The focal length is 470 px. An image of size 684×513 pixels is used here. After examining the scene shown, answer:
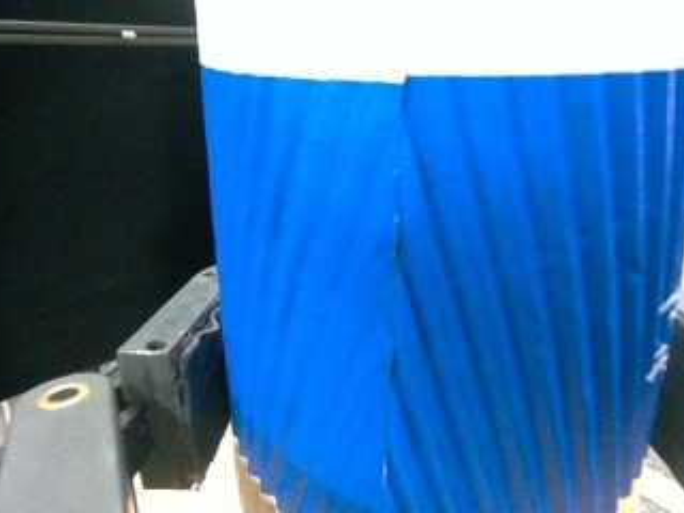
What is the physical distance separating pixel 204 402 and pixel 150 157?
1.281m

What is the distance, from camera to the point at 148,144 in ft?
3.996

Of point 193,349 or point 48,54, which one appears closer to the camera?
point 193,349

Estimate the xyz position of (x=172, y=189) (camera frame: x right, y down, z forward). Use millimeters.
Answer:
(-458, -184, 1310)

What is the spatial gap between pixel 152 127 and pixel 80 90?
17.3 centimetres

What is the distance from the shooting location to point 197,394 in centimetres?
7.1

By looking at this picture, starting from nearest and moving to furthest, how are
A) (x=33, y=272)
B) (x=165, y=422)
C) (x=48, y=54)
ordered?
(x=165, y=422)
(x=48, y=54)
(x=33, y=272)

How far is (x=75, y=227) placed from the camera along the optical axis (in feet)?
3.945

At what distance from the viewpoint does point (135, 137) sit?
119.2cm

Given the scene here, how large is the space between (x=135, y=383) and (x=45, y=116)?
3.975ft

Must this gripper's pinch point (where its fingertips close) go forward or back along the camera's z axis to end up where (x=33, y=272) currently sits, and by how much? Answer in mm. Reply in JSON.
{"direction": "forward", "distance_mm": 1074}

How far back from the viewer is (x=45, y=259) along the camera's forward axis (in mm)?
1191

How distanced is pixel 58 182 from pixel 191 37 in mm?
462

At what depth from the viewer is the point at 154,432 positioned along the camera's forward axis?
0.070 meters

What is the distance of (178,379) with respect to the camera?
6.8 cm

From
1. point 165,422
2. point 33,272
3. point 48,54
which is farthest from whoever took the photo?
point 33,272

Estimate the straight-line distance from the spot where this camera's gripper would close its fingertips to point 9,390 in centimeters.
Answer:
148.3

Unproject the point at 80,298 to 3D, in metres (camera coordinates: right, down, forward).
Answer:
(-0.682, 0.109, 1.280)

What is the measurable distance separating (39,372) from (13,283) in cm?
27.8

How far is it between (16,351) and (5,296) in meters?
0.161

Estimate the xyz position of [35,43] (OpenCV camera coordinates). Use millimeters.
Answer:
(-611, -427, 984)

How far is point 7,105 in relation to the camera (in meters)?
1.015

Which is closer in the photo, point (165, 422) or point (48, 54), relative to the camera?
point (165, 422)

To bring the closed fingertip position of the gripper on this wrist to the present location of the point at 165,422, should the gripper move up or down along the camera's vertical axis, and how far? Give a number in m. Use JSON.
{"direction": "down", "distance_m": 0.017}

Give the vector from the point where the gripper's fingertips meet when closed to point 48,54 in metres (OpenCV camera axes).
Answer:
(-0.624, -0.426, 0.903)

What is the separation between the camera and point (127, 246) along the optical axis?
1301mm
